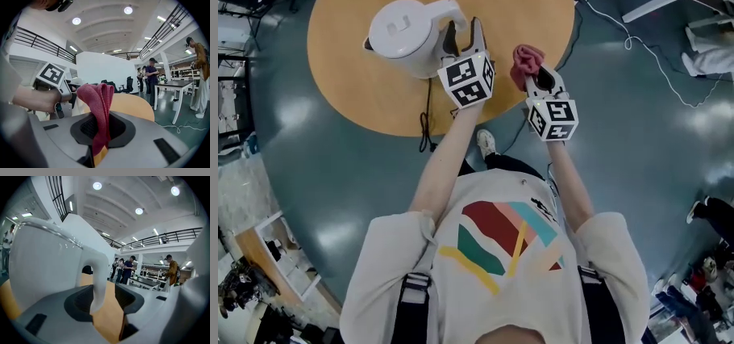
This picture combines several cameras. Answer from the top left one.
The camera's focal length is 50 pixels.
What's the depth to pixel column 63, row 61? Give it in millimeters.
Around 2221 millimeters

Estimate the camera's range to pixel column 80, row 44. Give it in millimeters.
Around 4014 millimeters

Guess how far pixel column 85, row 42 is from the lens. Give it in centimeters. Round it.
Around 467 centimeters

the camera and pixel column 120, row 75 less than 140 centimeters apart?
No

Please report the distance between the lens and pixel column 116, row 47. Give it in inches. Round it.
Around 247 inches

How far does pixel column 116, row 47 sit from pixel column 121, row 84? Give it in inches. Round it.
Around 260 inches

